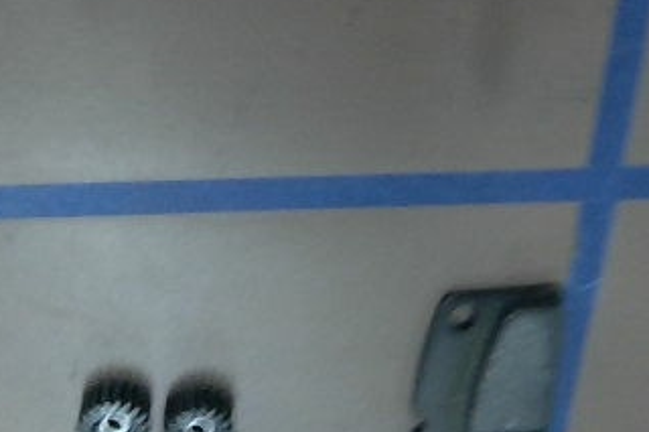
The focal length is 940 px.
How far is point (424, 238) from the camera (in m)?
0.261
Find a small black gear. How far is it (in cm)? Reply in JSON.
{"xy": [112, 418], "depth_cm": 27.9}
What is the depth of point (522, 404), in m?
0.276
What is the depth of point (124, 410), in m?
0.277
